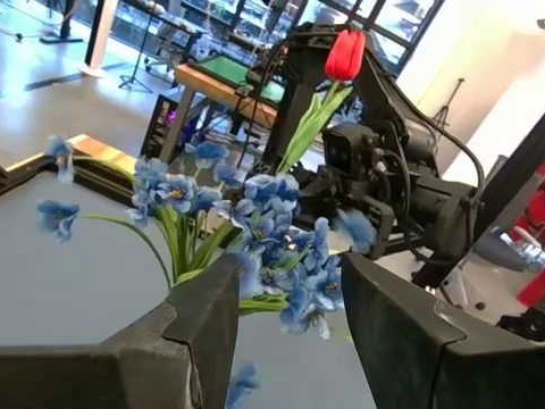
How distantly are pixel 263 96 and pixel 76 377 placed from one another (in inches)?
73.47

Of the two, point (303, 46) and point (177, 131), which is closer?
point (303, 46)

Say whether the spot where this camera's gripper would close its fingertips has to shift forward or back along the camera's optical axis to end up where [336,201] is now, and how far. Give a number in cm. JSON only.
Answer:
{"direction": "forward", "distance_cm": 26.6}

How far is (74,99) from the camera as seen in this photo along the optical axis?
9.531 feet

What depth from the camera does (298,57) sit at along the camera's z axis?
588mm

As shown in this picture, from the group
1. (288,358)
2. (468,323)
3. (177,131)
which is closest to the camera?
(468,323)

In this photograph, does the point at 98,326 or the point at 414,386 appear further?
the point at 98,326

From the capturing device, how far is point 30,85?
2.756m

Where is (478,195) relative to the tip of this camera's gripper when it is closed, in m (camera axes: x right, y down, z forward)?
(0.227, -0.030, 0.314)

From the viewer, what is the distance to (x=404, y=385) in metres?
0.071

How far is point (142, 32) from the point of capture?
410.3cm

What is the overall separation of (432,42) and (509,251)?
289.6cm

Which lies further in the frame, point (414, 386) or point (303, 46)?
point (303, 46)

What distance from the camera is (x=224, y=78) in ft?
6.433

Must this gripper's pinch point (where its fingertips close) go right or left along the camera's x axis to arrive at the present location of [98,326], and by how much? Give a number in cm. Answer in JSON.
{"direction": "left", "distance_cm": 21.7}

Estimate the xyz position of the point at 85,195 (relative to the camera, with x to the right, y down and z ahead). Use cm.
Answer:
(-33.0, -1.5, 63.2)

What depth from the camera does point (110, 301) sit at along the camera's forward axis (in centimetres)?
47.1

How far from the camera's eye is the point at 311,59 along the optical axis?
0.577 metres

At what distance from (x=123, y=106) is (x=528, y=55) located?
4.550m

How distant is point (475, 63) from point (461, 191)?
5.088 meters

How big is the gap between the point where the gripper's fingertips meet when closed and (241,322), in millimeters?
473

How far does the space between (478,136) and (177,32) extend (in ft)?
12.536

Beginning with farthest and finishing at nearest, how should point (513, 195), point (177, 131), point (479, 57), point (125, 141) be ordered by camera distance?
point (479, 57) > point (125, 141) > point (177, 131) > point (513, 195)

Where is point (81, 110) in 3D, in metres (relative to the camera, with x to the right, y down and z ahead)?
(-1.498, -0.732, 2.802)

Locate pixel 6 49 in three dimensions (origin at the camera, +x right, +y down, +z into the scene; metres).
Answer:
(-2.344, -1.364, 3.112)

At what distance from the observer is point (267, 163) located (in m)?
0.638

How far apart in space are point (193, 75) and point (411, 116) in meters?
1.581
